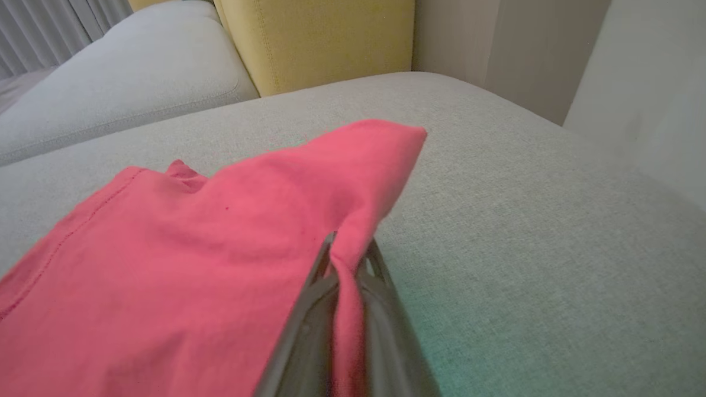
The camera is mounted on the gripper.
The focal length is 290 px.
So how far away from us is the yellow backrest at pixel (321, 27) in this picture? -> approx. 0.499 m
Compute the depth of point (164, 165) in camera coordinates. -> approx. 0.257 m
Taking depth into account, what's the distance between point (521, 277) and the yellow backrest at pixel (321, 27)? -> approx. 0.491 m
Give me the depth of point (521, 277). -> approx. 0.169 m
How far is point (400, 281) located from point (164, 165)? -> approx. 0.229 m
